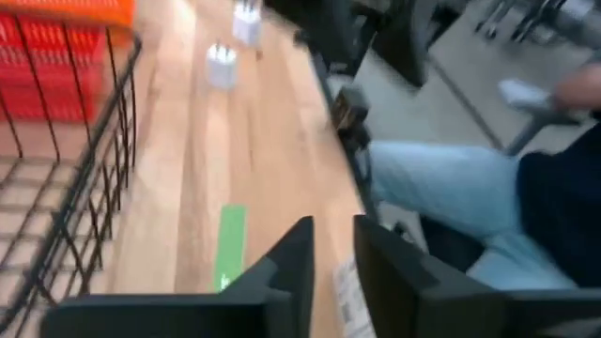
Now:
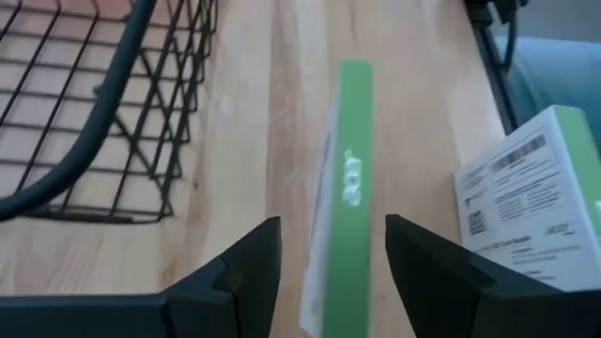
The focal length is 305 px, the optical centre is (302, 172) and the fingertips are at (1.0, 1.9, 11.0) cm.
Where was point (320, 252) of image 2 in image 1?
out of view
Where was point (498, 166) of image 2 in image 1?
[351, 268]
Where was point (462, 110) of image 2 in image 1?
[337, 217]
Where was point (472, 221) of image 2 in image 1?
[344, 311]
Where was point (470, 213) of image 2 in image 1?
[342, 304]
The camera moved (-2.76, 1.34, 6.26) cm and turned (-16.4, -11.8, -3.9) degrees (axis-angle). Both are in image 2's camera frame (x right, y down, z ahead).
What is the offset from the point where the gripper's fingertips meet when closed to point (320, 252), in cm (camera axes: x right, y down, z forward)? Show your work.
In image 1: out of view, so can't triangulate
Estimated depth ≈ 11.0 cm
Right of the camera = (x - centre x) * depth / focal length = (320 - 302) * 11.0 / 305 = 0.6 cm
Down from the camera = (y - centre y) * depth / focal length = (252 - 172) * 11.0 / 305 = 2.9 cm
From the fingertips = (right, down, depth) - fingertips = (0.6, 2.9, 11.0) - (1.0, 1.9, 11.0) = (-0.4, 1.0, 0.0) cm
Between the fingers? yes
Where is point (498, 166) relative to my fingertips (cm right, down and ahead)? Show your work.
In image 1: (351, 268)
Lens distortion: small
With the camera's turn undone = (351, 268) rotated by (16.4, 11.8, 3.9) degrees = (411, 185)
Parallax in x = 411 - 498 = -87 px
Pixels from centre = 411 - 302 = 109 px
Depth = (focal length * move right - pixels from centre * move ahead) / parallax = (305 * (-2.76) - 109 * 6.26) / (-87) = (-841.8 - 682.34) / (-87) = -1524.14 / (-87) = 17.5 cm
Right of the camera = (x - centre x) * depth / focal length = (498 - 302) * 17.5 / 305 = 11.2 cm
Down from the camera = (y - centre y) * depth / focal length = (166 - 172) * 17.5 / 305 = -0.3 cm
From the fingertips = (right, down, depth) - fingertips = (11.2, -0.3, 17.5) - (1.0, 1.9, 11.0) = (10.2, -2.2, 6.5) cm
Between the fingers? no
